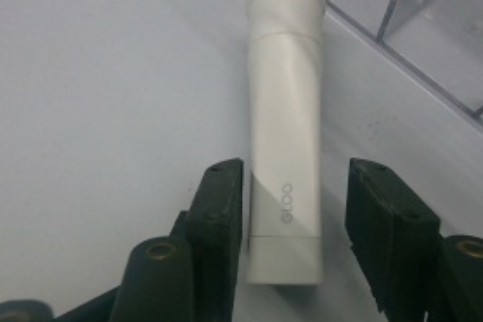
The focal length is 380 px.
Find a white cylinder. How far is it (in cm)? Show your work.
Location: (286, 0)
Edges: (251, 131), (319, 131)
Apparent size = 319 - 251 = 68 px
Physical size ≈ 1.8 cm
Distance = focal length · physical size / apparent size = 380 · 1.8 / 68 = 10.1 cm
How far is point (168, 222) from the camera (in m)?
0.120
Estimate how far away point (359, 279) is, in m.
0.112
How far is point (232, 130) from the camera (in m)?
0.127
